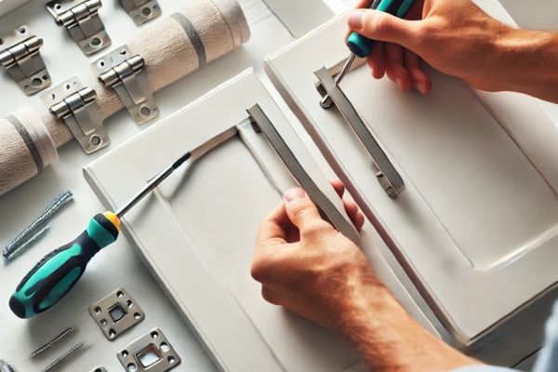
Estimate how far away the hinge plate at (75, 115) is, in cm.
116.0
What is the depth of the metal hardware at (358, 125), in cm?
104.6
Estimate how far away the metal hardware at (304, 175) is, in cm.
103.0
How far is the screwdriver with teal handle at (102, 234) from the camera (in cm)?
105.4
